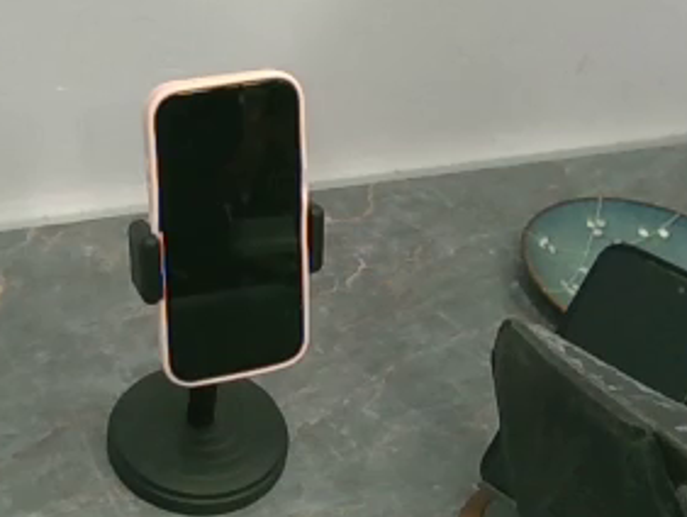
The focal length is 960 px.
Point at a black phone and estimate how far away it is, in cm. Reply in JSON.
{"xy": [225, 135], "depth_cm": 43.2}
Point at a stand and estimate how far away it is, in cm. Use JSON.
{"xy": [198, 452], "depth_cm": 56.8}
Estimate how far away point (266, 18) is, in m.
0.772
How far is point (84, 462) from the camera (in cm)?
57.6
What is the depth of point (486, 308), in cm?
73.3
